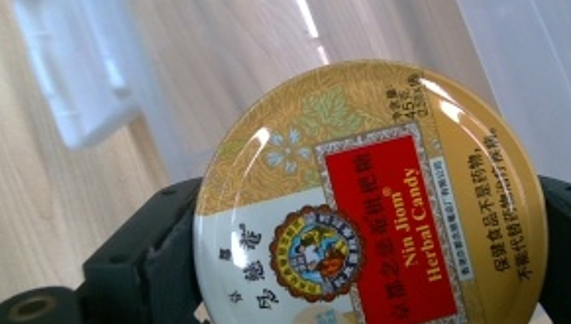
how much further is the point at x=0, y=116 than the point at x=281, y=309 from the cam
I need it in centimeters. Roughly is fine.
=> 15 centimeters
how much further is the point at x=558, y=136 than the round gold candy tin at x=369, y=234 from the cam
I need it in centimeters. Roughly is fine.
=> 20 centimeters
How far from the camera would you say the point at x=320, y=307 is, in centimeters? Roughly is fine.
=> 8 centimeters
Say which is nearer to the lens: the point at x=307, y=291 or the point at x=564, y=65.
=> the point at x=307, y=291
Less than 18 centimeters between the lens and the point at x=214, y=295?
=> yes
